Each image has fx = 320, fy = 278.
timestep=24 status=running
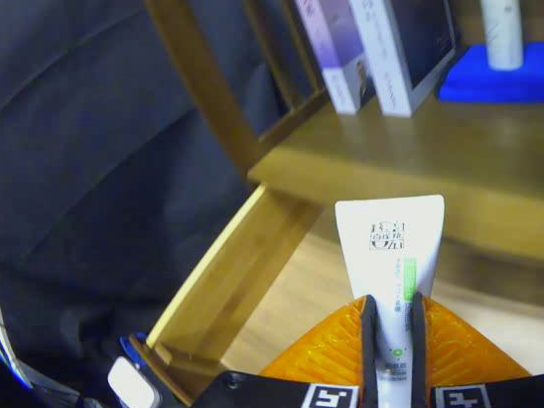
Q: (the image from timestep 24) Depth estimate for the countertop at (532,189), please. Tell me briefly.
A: Looks like 17.1 centimetres.
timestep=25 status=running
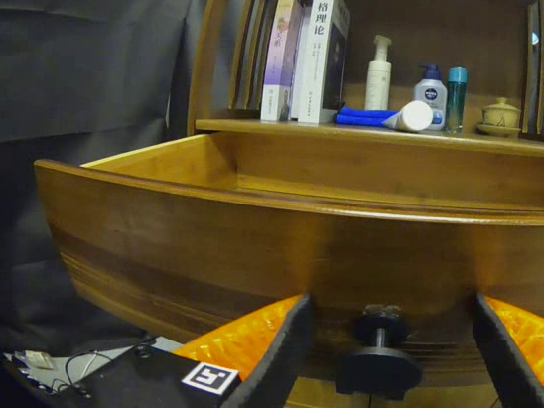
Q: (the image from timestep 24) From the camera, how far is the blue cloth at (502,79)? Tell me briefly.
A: 23.7 centimetres.
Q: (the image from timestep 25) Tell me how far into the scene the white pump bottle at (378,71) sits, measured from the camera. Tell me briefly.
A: Somewhere near 51.9 centimetres.
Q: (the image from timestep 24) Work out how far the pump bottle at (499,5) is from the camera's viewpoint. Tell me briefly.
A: Around 20.8 centimetres.
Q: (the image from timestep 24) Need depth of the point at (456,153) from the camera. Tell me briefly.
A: About 23.3 centimetres from the camera.
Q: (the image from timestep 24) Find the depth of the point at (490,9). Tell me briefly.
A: 22.0 centimetres from the camera.
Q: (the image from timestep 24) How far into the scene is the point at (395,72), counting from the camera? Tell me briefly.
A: Somewhere near 27.2 centimetres.
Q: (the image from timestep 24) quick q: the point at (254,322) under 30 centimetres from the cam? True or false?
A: false
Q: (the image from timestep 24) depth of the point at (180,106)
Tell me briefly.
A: About 80.9 centimetres from the camera.
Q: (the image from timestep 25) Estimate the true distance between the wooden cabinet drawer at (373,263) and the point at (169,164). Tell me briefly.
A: roughly 26.4 centimetres
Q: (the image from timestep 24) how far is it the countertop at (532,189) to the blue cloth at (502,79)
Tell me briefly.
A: Straight line: 15.5 centimetres.
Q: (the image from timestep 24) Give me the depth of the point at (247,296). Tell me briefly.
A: Looks like 35.5 centimetres.
